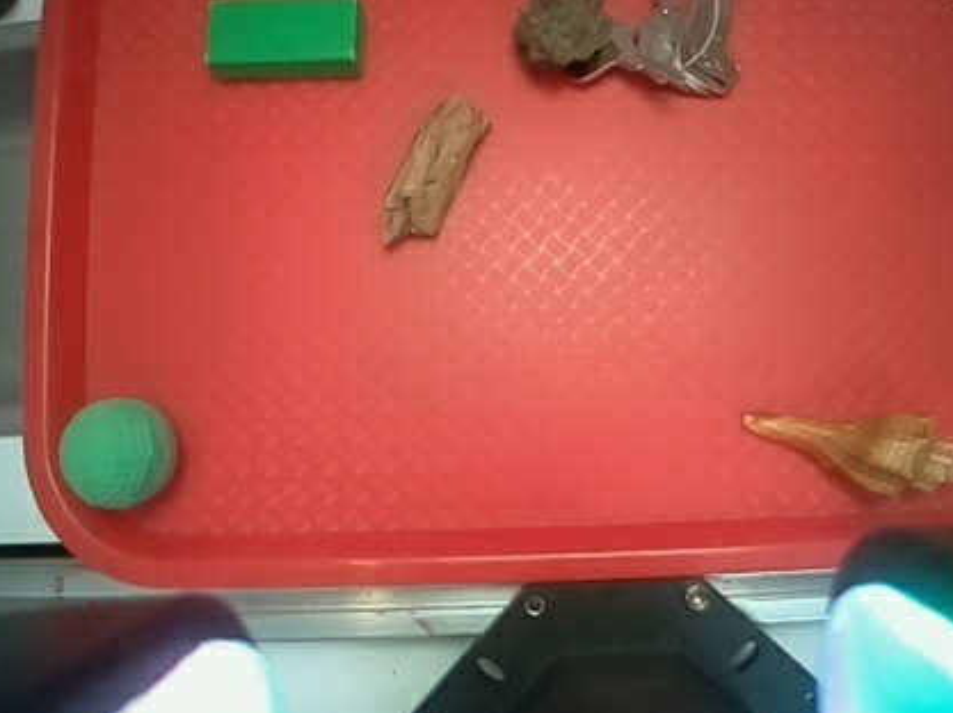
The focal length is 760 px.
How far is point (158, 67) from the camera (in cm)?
31.6
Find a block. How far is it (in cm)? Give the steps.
Location: (284, 39)
Opposite edges: (206, 37), (362, 37)
Apparent size = 362 − 206 = 156 px
Physical size ≈ 6.7 cm
Distance from the camera = focal length × physical size ÷ apparent size = 760 × 6.7 ÷ 156 = 32.6 cm
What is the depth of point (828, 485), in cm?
30.6
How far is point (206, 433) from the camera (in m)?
0.303
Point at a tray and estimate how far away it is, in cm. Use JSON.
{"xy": [551, 501], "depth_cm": 30.4}
